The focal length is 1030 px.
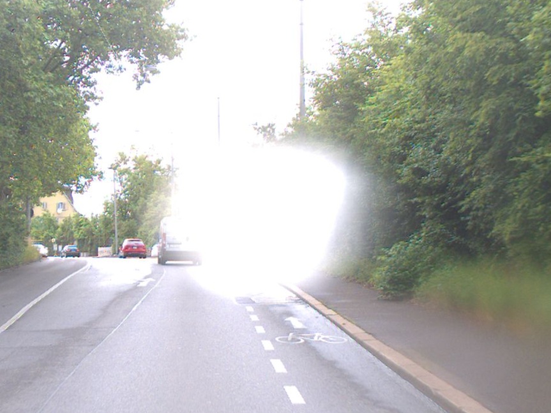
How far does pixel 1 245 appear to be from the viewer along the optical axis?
134ft

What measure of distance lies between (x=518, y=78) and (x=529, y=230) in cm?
212

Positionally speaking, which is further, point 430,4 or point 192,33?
point 192,33

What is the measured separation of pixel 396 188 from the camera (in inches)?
918

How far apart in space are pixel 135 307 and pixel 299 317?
12.7ft

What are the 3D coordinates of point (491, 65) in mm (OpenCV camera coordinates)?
(3064, -1914, 15017)

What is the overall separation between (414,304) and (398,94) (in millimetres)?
5609

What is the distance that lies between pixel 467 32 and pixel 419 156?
4.59m

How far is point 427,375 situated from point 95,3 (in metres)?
31.9

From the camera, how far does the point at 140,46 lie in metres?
43.5

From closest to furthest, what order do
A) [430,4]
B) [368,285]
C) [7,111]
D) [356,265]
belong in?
[430,4]
[368,285]
[356,265]
[7,111]

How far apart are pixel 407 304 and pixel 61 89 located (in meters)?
24.8

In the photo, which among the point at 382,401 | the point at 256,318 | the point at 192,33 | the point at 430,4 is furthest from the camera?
the point at 192,33

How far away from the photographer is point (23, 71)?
105 feet

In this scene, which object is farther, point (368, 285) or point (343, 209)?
point (343, 209)

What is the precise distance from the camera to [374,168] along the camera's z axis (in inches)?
984

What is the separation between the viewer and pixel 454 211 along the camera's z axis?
1952cm

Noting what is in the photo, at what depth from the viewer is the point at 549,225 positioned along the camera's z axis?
546 inches

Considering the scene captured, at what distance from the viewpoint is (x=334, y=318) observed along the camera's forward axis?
1687 cm

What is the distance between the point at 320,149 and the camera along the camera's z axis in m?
32.2

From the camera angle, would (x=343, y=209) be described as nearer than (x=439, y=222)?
No

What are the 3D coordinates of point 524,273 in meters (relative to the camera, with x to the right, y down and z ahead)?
(3.83, 1.00, 16.28)

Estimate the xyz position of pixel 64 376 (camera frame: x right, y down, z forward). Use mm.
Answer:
(-2186, 1681, 10521)
